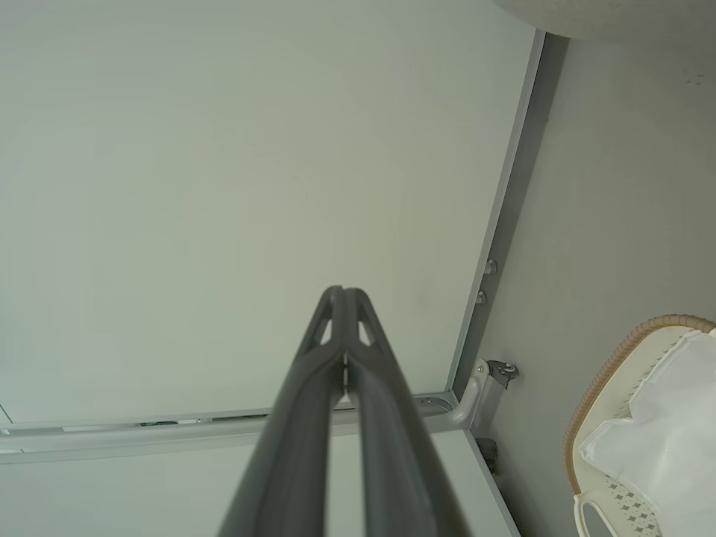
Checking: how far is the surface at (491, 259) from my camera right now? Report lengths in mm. The distance between the lens and the surface at (491, 259) is 912 millimetres.
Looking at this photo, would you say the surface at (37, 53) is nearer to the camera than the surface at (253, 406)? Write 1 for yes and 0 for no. 1
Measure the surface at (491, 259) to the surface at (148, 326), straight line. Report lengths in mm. distance from the surface at (491, 259) to the surface at (148, 326) is roughly 812 millimetres
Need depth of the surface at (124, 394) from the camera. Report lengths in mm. From the viewpoint of this photo, the surface at (124, 394) is 872 millimetres away.
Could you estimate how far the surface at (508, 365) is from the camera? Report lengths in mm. From where the picture was taken, the surface at (508, 365) is about 845 millimetres away.
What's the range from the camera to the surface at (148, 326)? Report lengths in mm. The distance from the camera to the surface at (148, 326) is 775 millimetres.
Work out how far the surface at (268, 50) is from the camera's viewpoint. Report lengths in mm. The picture puts the surface at (268, 50) at a depth of 566 millimetres.
